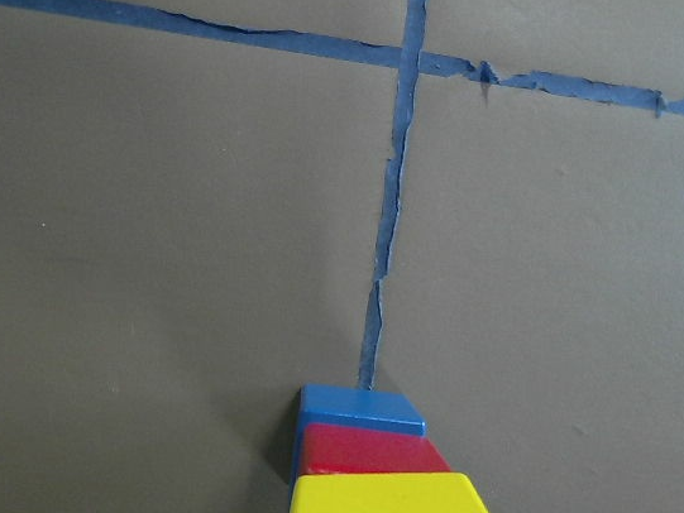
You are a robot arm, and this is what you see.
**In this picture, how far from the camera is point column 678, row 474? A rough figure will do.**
Roughly 29 centimetres.

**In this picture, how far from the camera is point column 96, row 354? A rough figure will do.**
Roughly 27 centimetres.

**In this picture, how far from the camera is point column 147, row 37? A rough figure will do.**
Roughly 27 centimetres.

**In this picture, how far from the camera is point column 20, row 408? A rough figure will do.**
Roughly 26 centimetres.

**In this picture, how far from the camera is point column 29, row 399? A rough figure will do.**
Roughly 27 centimetres.

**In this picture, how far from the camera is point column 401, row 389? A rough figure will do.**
Roughly 28 centimetres.

